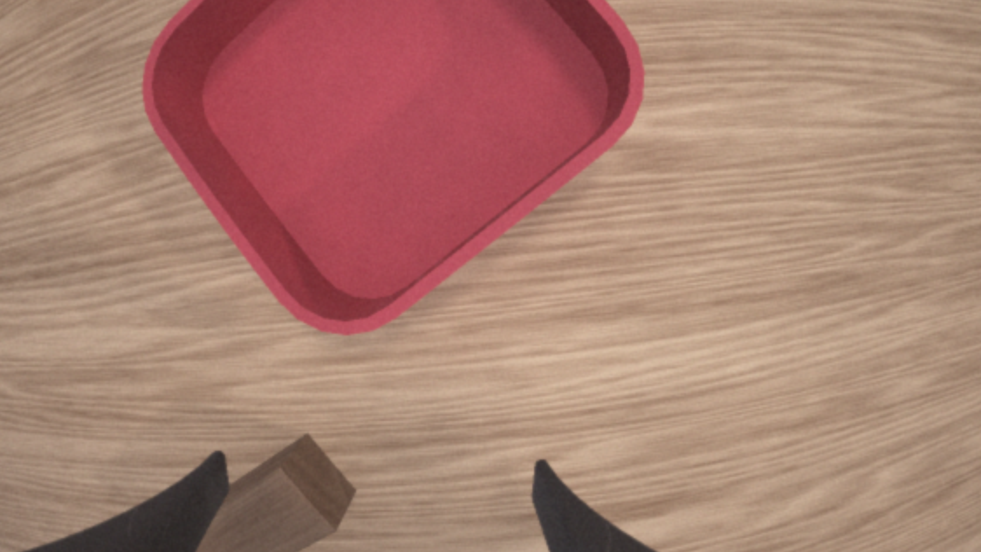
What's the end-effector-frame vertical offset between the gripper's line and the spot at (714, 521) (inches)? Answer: Just 2.4 in down.
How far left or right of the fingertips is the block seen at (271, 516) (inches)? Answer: Estimate: 1.7 in to the left.
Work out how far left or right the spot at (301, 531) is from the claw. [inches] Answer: I'd say 1.3 in to the left.
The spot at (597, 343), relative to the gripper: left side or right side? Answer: Looks like right.
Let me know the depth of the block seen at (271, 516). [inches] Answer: That's 7.1 in.
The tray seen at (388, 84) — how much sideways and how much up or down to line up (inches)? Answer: That's 0.0 in to the right and 4.2 in up.
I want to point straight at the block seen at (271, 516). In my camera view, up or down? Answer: Down, in the camera frame.
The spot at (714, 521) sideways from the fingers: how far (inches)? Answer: Should be 5.2 in to the right.
